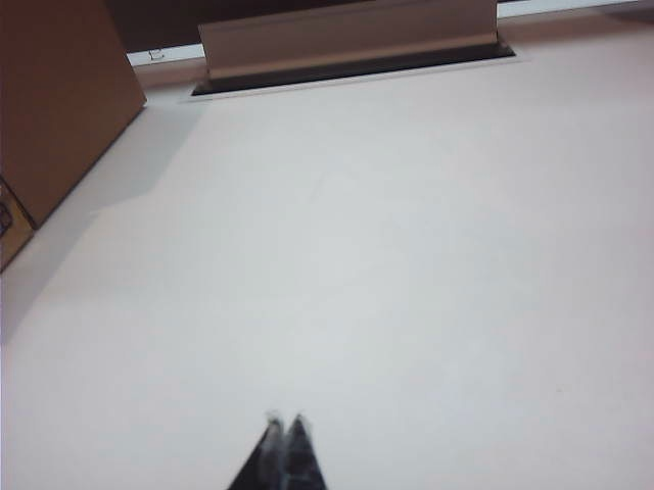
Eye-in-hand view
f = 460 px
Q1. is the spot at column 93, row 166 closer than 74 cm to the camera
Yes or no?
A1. yes

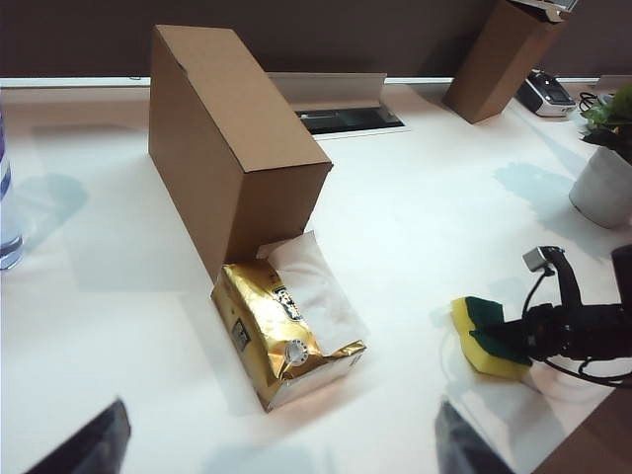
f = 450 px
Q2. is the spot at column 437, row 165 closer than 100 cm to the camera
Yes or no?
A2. yes

